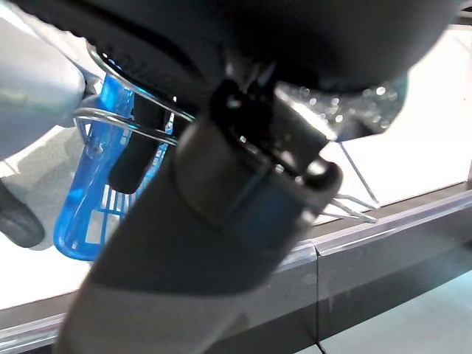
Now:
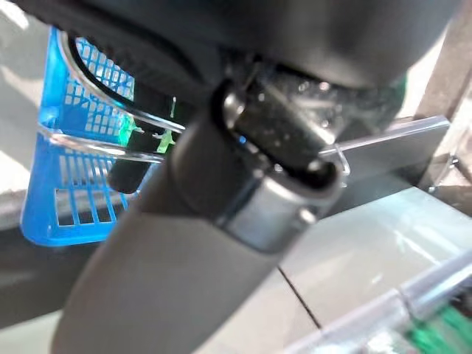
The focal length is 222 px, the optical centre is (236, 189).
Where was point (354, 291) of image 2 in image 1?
out of view
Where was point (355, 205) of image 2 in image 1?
[423, 289]
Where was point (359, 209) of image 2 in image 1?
[429, 294]
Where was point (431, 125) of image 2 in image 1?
out of view
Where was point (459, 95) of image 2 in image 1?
out of view
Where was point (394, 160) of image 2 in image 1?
[459, 234]
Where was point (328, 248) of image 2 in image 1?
[402, 353]
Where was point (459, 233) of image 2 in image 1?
out of view
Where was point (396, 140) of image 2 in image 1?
[456, 214]
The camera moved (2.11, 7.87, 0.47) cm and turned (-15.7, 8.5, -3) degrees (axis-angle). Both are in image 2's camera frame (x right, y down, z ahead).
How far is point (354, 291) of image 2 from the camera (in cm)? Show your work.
Same point in image 1: out of view, so can't triangulate
Depth ≈ 63.0 cm
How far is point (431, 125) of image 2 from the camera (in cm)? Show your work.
Same point in image 1: out of view, so can't triangulate
Depth ≈ 83.0 cm
